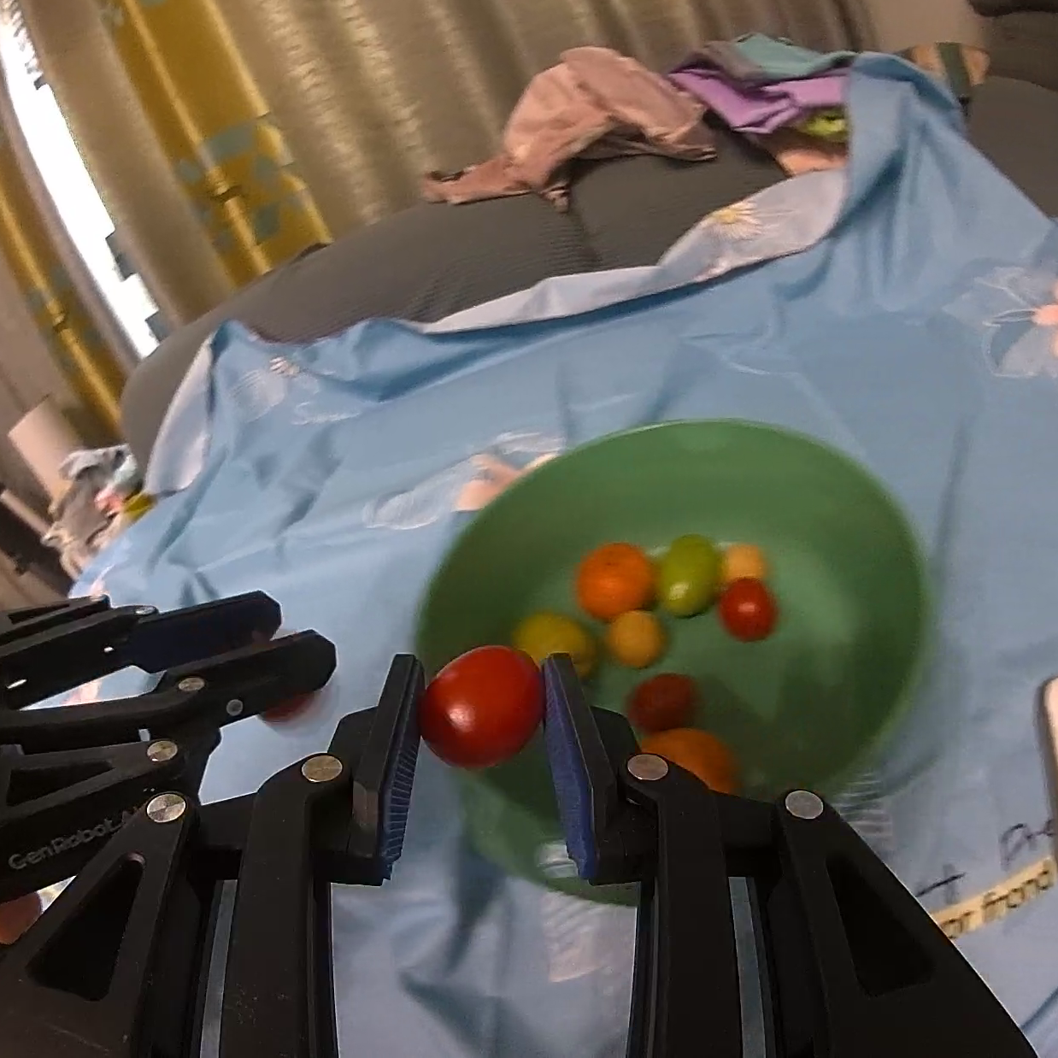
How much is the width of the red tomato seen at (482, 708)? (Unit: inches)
Around 1.2 in.
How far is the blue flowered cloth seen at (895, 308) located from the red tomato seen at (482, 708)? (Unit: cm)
Around 57.5 cm.
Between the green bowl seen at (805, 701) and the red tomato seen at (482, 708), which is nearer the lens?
The red tomato.
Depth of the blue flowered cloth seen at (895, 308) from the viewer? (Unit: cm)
Around 38.2 cm.
